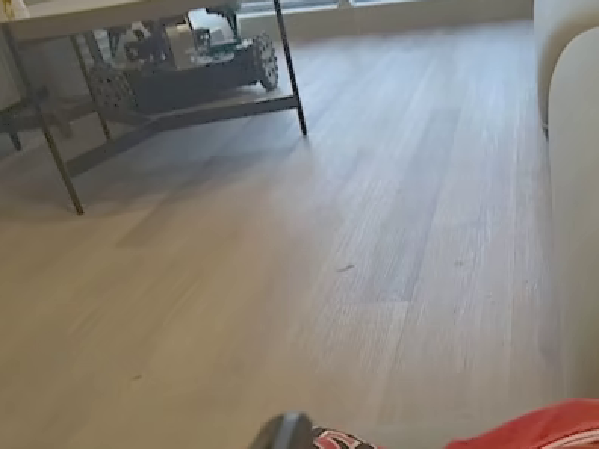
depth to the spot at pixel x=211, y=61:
8.3 feet
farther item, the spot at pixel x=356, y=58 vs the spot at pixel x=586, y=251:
The spot at pixel x=356, y=58
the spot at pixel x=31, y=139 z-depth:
8.8 feet
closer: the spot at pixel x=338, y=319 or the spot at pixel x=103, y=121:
The spot at pixel x=338, y=319
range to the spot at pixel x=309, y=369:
3.8 feet
